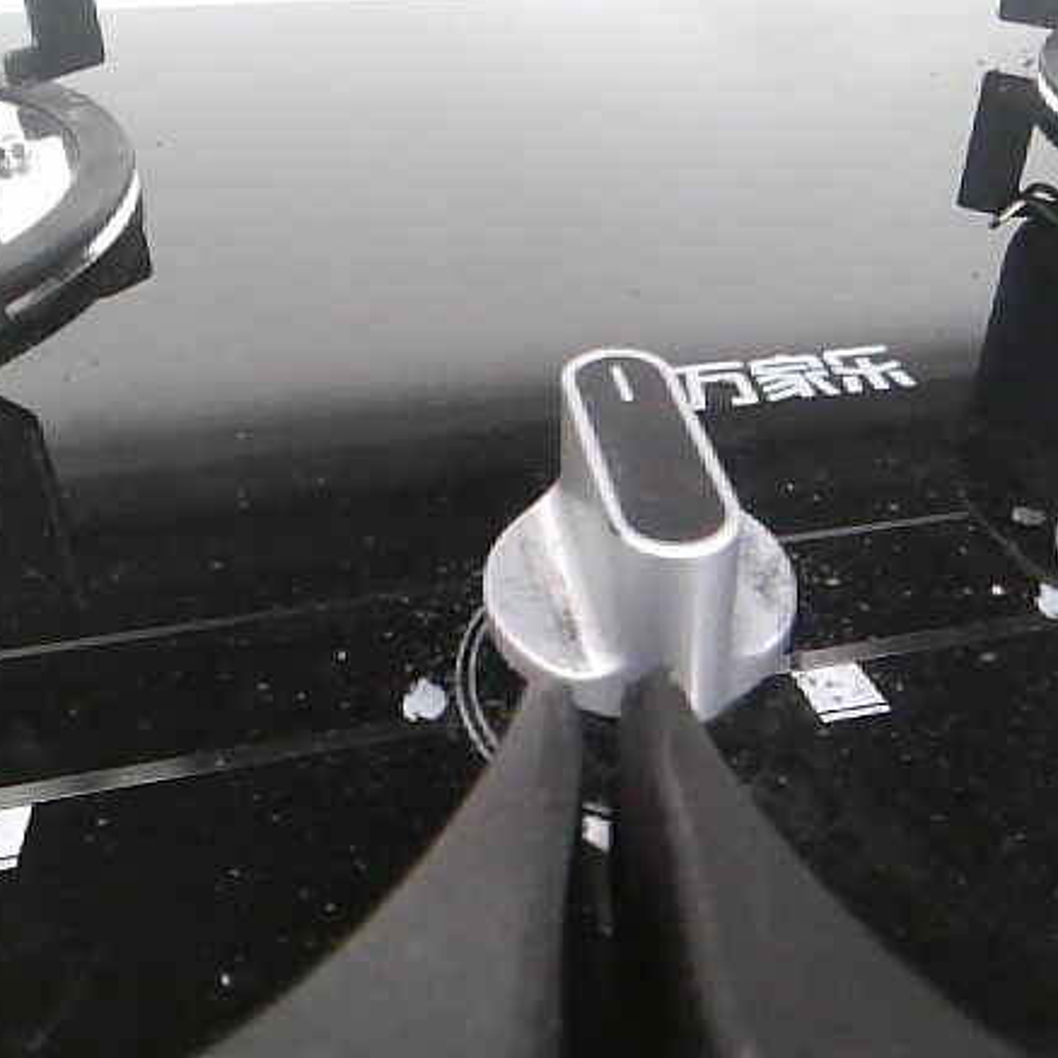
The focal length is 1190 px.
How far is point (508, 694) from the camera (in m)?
0.163
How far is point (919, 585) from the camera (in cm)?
18.7
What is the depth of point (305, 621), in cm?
17.9
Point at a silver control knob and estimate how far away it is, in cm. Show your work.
Position in the image: (636, 573)
Edges: (593, 712), (704, 434)
Apparent span = sqrt((704 - 593)^2 + (712 - 434)^2) = 299 px
Physical span ≈ 3.6 cm
Depth = focal length * physical span / apparent span = 1190 * 3.6 / 299 = 14.3 cm
